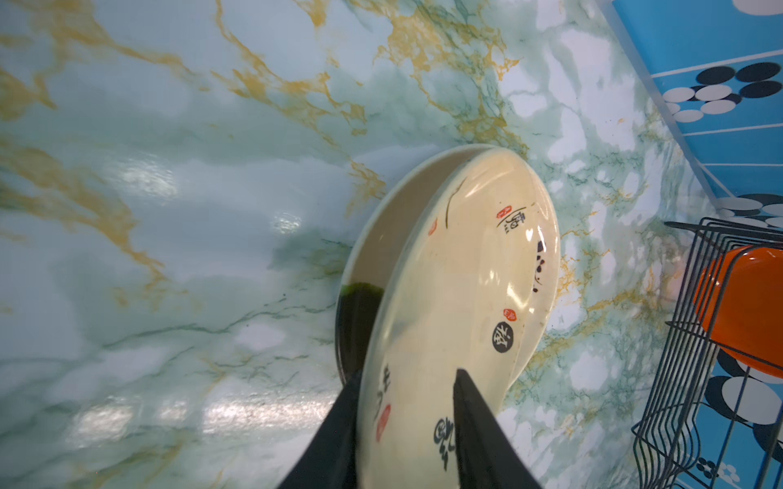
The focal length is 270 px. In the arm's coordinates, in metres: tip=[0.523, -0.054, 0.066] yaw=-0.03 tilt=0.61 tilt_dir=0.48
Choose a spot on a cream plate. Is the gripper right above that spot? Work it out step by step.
Cream plate: at (469, 298)
Where the gripper would land: (353, 323)
Gap right in the picture ~ 0.058 m
Gap up in the picture ~ 0.006 m
Picture right, in the arm's axes = (cos(yaw), sin(yaw)) = (cos(-0.03), sin(-0.03)) = (1.000, -0.030)
Picture up, in the arm's axes = (-sin(yaw), cos(yaw)) = (0.030, 1.000)
Move = gap right * picture right + gap up * picture up = 0.058 * (1.000, -0.030) + 0.006 * (0.030, 1.000) = (0.058, 0.004) m
Goal = tip + move = (0.523, -0.054) + (0.058, 0.004) = (0.581, -0.050) m
Length of the move = sqrt(0.058**2 + 0.004**2) = 0.058 m
Lined up (within 0.02 m)? 0.058 >= 0.02, so no
